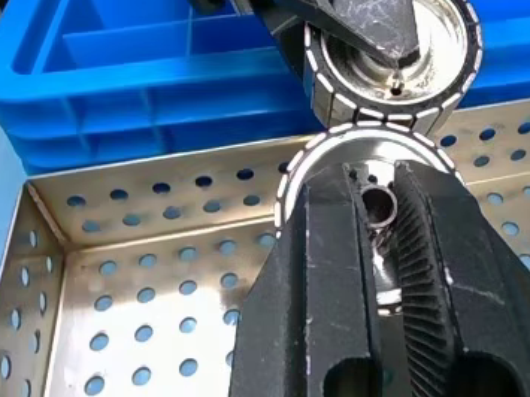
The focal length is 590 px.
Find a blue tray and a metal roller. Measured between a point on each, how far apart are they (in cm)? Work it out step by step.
Blue tray: at (100, 70), depth ≈ 19.8 cm
Metal roller: at (353, 88), depth ≈ 10.7 cm
Difference across the image ≈ 7.8 cm
Depth difference = 19.8 - 10.7 = 9.1 cm
Distance = √(difference across the image² + depth difference²) = √(7.8² + 9.1²) = 12.0 cm
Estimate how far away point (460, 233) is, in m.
0.074
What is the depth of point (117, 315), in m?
0.192
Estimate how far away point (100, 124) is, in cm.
20.3
